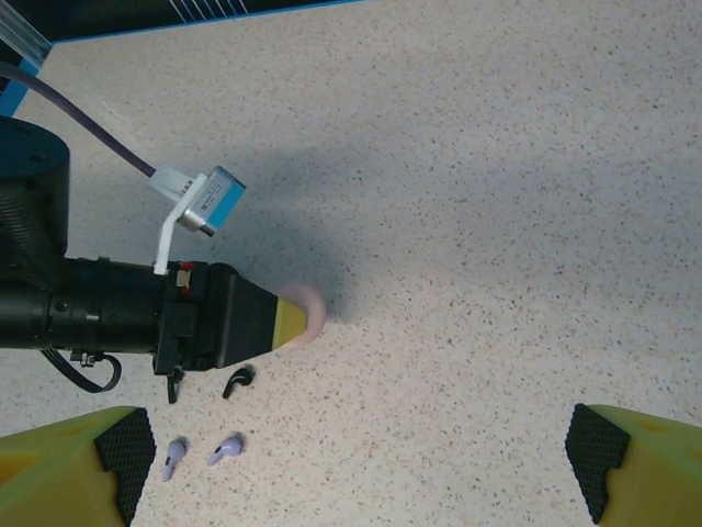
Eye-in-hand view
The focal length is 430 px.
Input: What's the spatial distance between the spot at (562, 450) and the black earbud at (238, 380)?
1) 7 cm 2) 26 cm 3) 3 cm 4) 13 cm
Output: 2) 26 cm
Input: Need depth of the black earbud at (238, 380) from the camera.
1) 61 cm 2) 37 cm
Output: 2) 37 cm
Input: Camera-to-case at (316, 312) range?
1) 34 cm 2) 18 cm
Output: 1) 34 cm
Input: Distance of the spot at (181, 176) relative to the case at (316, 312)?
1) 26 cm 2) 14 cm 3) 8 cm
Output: 2) 14 cm
